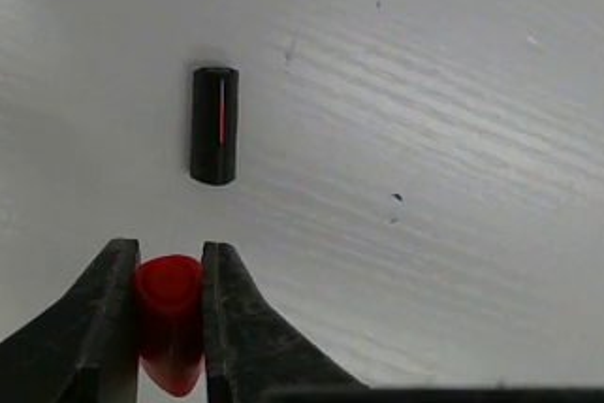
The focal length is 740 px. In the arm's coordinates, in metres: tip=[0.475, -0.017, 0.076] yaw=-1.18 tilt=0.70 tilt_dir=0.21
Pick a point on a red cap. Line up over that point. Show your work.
Red cap: at (168, 319)
Spot straight below the gripper: (172, 254)
Error right in the image: about -0.004 m
Error up in the image: about -0.002 m
Image right, in the arm's axes = (cos(yaw), sin(yaw)) = (cos(-1.18), sin(-1.18)) = (0.381, -0.925)
Image up, in the arm's axes = (-sin(yaw), cos(yaw)) = (0.925, 0.381)
Move = error right * image right + error up * image up = -0.004 * (0.381, -0.925) + (-0.002) * (0.925, 0.381) = (-0.003, 0.003) m
Target = tip + move = (0.475, -0.017) + (-0.003, 0.003) = (0.472, -0.014) m
Distance to move = sqrt((-0.003)^2 + 0.003^2) = 0.004 m
Lined up already (within 0.02 m)? 0.004 < 0.02, so yes
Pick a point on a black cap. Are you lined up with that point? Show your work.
Black cap: at (215, 83)
Spot straight below the gripper: (172, 254)
Error right in the image: about 0.018 m
Error up in the image: about 0.030 m
Image right, in the arm's axes = (cos(yaw), sin(yaw)) = (cos(-1.18), sin(-1.18)) = (0.381, -0.925)
Image up, in the arm's axes = (-sin(yaw), cos(yaw)) = (0.925, 0.381)
Move = error right * image right + error up * image up = 0.018 * (0.381, -0.925) + 0.030 * (0.925, 0.381) = (0.035, -0.005) m
Target = tip + move = (0.475, -0.017) + (0.035, -0.005) = (0.510, -0.022) m
Distance to move = sqrt(0.035^2 + (-0.005)^2) = 0.035 m
Lined up (within 0.02 m)? 0.035 >= 0.02, so no
